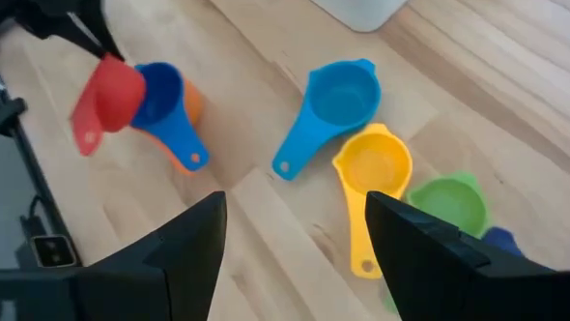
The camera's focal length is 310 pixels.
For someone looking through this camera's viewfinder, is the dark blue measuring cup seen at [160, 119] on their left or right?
left
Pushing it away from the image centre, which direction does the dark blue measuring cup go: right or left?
left
